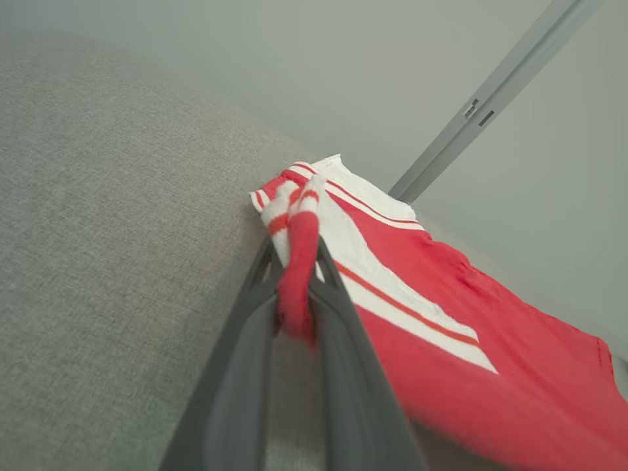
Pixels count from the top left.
Q: I need to know which of the surface at (3, 413) and the surface at (592, 30) is farther from the camera.
A: surface at (592, 30)
Q: I need to know which of the surface at (131, 237) and the surface at (190, 363) is farther from the camera.
A: surface at (131, 237)
Q: I need to know which of the surface at (122, 351) and the surface at (4, 17) is farther from the camera.
A: surface at (4, 17)
Q: Length of the straight line joining the surface at (3, 413) and the surface at (625, 237)? Answer in meters. Leave out the unit.
A: 1.138
Q: How far is it from the surface at (122, 351) over to the surface at (190, 363)? Answer in meters. Leave out the unit.
A: 0.030
